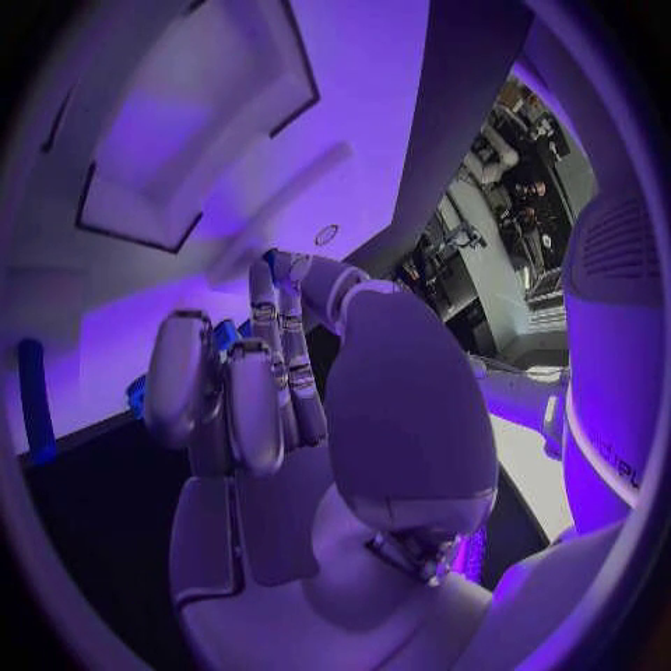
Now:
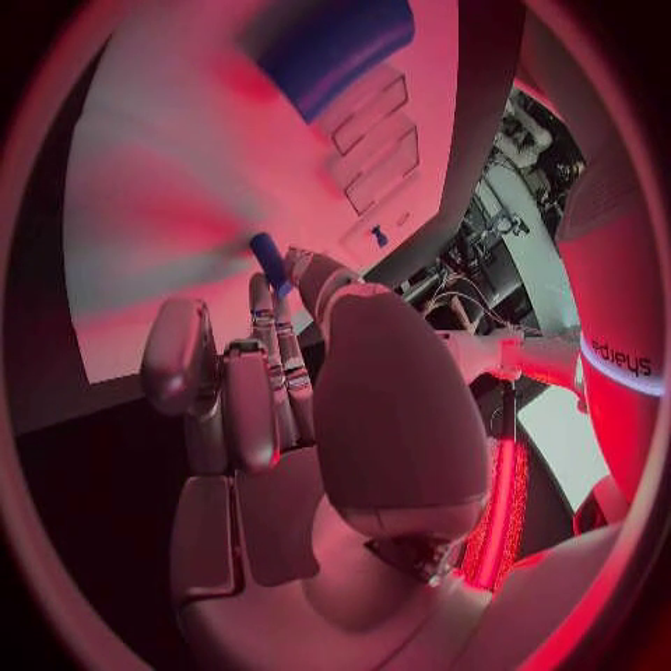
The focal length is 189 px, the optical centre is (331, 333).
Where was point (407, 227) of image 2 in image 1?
[341, 244]
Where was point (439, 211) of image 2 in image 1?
[392, 225]
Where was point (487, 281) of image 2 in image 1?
[443, 295]
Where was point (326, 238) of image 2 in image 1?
[169, 284]
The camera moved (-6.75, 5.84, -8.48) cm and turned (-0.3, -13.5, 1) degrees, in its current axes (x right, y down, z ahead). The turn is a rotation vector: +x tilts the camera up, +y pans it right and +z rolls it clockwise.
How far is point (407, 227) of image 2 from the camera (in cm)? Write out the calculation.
Match in image 1: (341, 244)
Lens distortion: too large to triangulate
Depth by eye ≈ 27.3 cm
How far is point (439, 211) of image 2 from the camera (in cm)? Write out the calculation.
Match in image 1: (392, 225)
Lens distortion: too large to triangulate
Depth by eye ≈ 29.7 cm
